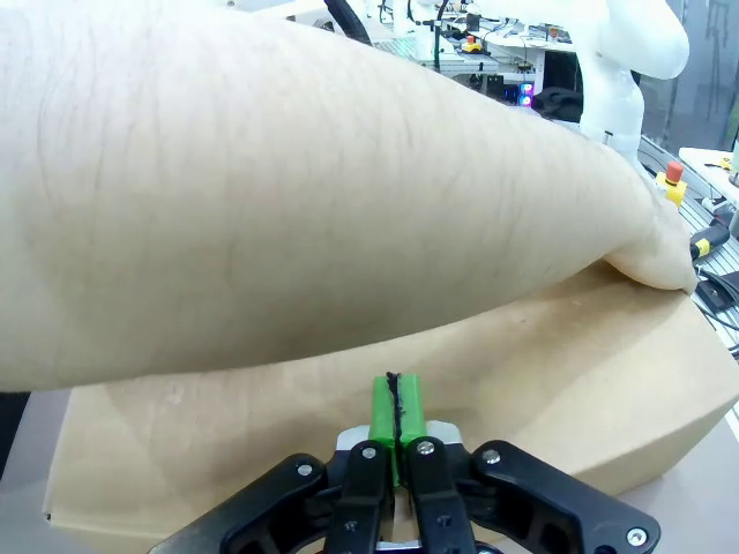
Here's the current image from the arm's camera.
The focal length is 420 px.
Q1. Which has the larger distance to the camera, the spot at (134,464) or the spot at (211,515)?
A1. the spot at (134,464)

Q2. The spot at (305,126) — depth (cm)?
A2. 8.1 cm

Q3. depth from camera for the spot at (344,158)
(Unit: cm)
A3. 8.6 cm

